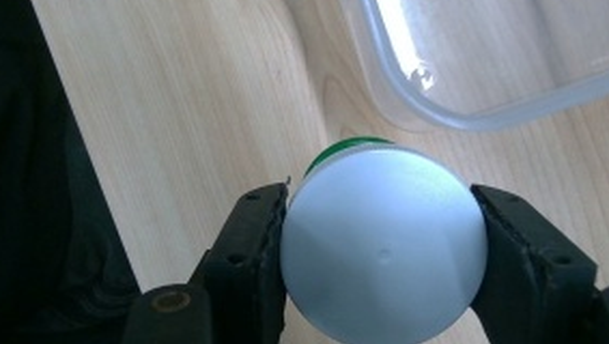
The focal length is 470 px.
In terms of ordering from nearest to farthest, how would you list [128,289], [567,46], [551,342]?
[551,342] < [567,46] < [128,289]

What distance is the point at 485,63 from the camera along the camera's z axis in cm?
24.3

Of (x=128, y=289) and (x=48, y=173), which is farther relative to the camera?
(x=128, y=289)

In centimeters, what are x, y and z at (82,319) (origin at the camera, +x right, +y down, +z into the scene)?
(-18.5, 12.4, 40.0)

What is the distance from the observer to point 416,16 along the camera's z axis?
0.803ft

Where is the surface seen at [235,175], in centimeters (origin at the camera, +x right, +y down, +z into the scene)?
(-3.6, 0.2, 25.3)

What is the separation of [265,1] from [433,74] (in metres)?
0.096

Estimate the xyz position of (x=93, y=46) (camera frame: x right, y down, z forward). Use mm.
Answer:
(-110, -66, 256)

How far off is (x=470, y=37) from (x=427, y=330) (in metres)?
0.197

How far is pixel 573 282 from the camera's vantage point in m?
0.066

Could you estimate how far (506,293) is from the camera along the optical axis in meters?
0.079

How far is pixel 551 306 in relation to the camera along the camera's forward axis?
0.067m

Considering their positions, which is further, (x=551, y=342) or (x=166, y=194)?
(x=166, y=194)

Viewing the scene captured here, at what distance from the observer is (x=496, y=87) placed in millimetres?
243

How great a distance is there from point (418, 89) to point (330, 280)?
18.0cm

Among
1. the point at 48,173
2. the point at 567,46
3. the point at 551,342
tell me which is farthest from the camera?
the point at 48,173

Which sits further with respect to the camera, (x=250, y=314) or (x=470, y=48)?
(x=470, y=48)

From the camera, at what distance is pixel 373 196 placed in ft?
0.282

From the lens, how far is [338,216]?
0.086 metres

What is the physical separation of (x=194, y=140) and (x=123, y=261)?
0.146m

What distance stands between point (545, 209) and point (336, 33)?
0.480 ft

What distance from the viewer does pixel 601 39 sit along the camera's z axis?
0.786 ft

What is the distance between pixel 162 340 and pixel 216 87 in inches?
8.04
